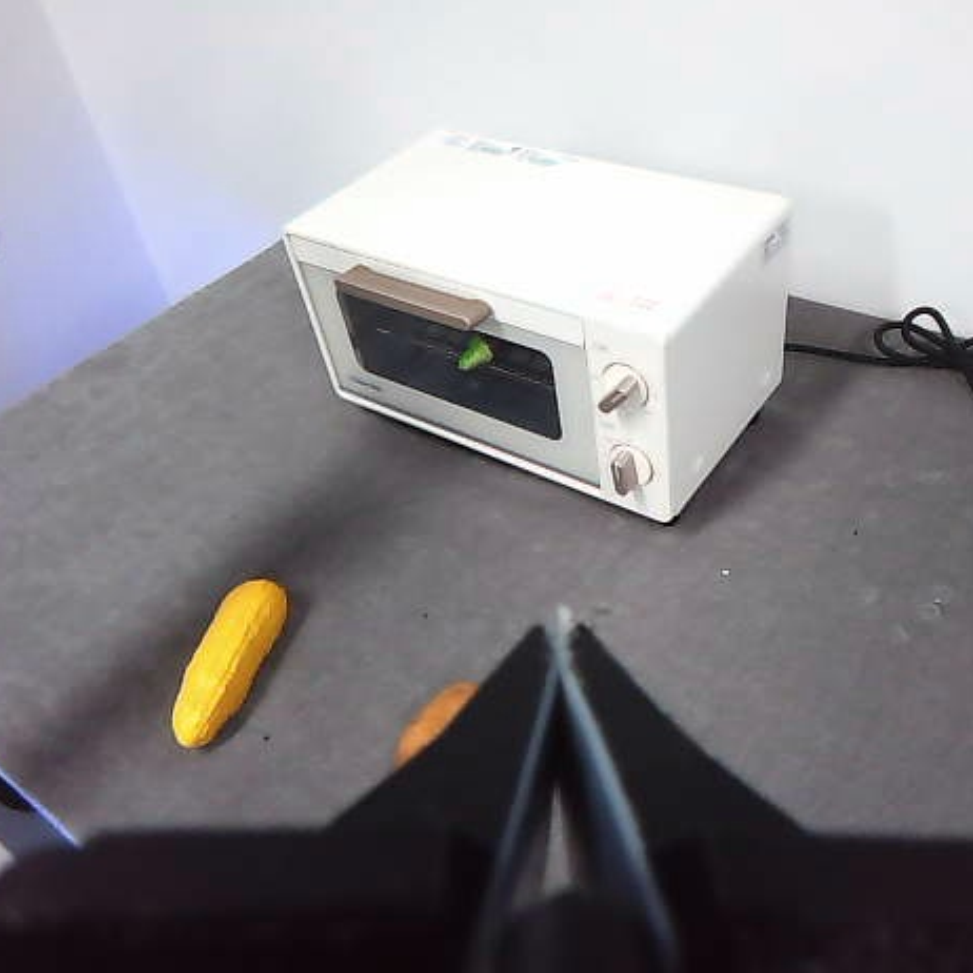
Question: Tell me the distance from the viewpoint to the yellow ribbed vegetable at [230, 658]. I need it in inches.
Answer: About 26.1 inches.

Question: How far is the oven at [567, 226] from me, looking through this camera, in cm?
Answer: About 72.8 centimetres.

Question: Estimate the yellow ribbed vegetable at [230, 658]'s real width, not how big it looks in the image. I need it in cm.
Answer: About 4.8 centimetres.

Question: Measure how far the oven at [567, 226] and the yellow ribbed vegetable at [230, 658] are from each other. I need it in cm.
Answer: About 40.1 centimetres.

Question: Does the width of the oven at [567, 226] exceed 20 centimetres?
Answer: Yes.

